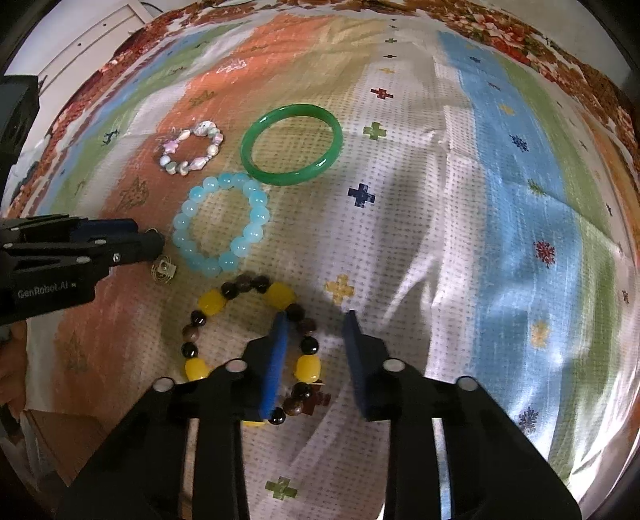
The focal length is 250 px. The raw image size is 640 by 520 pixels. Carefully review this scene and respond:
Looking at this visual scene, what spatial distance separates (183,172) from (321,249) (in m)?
0.128

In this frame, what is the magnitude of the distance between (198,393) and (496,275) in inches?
6.29

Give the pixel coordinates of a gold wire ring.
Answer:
(163, 271)

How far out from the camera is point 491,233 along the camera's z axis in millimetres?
128

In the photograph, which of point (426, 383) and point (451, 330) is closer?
point (426, 383)

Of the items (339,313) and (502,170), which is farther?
(502,170)

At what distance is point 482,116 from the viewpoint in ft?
0.533

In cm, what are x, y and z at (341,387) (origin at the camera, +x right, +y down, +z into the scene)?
(1.1, 6.1, 10.9)

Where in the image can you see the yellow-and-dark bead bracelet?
(212, 302)

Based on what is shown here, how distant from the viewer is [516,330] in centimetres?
10.9

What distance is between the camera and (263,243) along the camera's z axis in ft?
0.453

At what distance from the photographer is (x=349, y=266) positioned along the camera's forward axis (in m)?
0.129

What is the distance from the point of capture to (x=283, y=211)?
14.4 cm

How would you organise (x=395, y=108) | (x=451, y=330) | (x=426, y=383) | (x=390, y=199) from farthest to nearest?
1. (x=395, y=108)
2. (x=390, y=199)
3. (x=451, y=330)
4. (x=426, y=383)

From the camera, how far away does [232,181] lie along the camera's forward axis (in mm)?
152

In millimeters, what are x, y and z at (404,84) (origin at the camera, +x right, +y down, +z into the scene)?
(82, -171, 180)

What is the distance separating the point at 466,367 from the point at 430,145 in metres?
0.147

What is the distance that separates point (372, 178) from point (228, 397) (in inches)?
5.45

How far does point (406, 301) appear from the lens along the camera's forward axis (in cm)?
12.1
